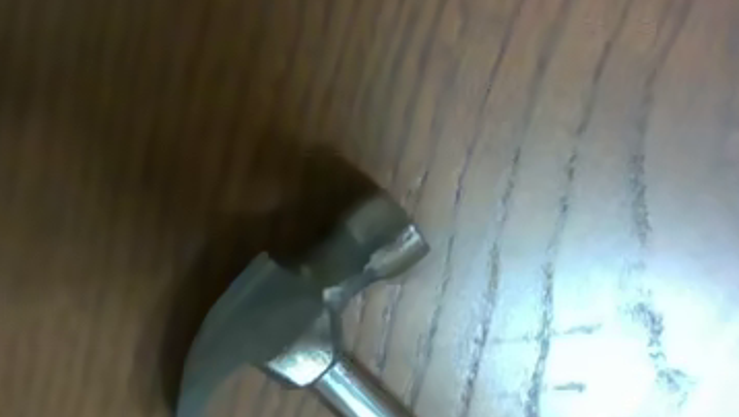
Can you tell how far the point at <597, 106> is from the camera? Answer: Estimated at 12.8cm.
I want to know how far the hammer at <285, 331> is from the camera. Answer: The camera is 11.5cm from the hammer at <285, 331>.
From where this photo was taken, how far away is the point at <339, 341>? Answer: Maybe 12.6cm.
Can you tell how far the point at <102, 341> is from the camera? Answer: The point at <102, 341> sits about 12.5cm away.
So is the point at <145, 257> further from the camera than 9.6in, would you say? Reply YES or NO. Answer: NO
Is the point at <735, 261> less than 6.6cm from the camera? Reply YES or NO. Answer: NO
